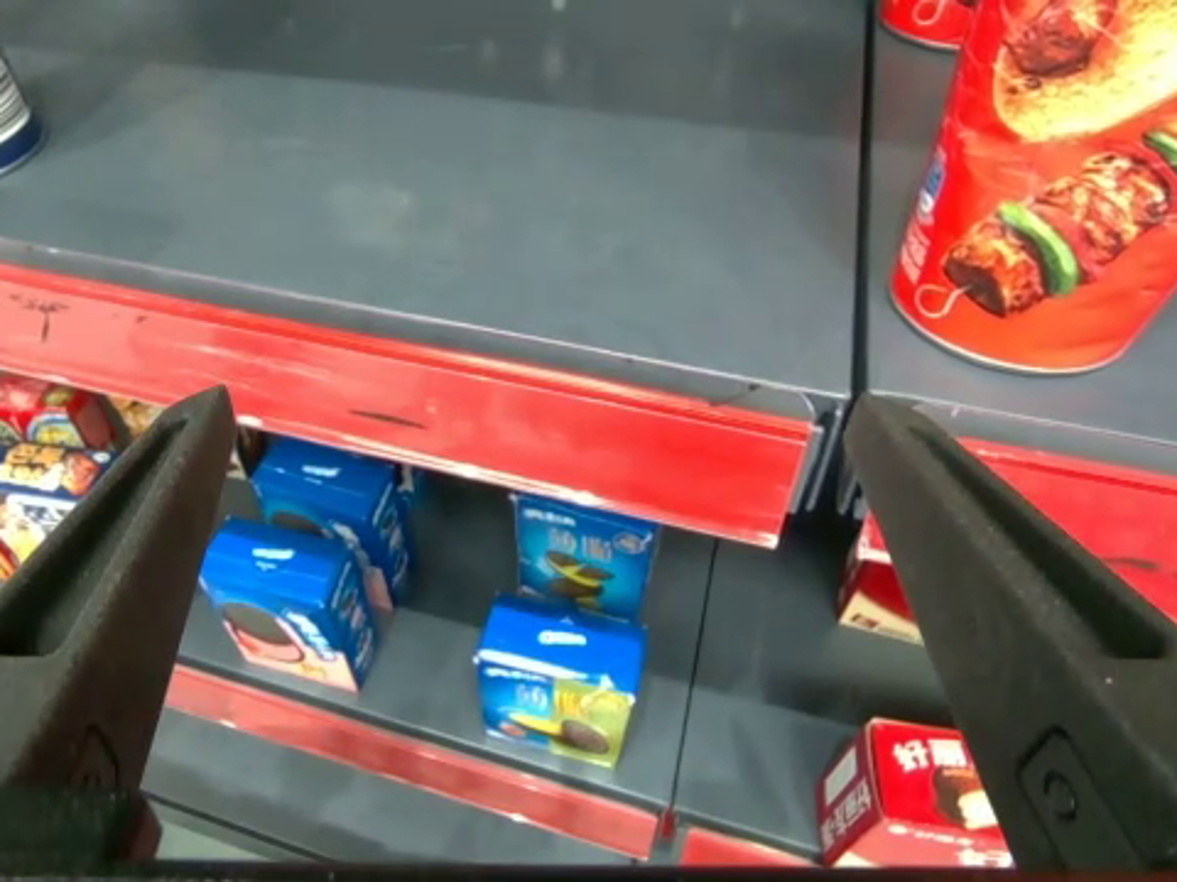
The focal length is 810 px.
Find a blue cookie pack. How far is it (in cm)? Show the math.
Pixel: (560, 660)
Opposite edges: (475, 659), (632, 698)
Span in the image = √((632 − 475)² + (698 − 659)²) = 162 px
Real span ≈ 9.9 cm
Depth = focal length × real span / span in the image = 810 × 9.9 / 162 = 49.5 cm
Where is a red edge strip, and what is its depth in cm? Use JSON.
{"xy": [457, 775], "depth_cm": 61.1}
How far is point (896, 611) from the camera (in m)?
0.613
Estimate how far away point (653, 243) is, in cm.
27.9
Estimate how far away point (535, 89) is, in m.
0.349
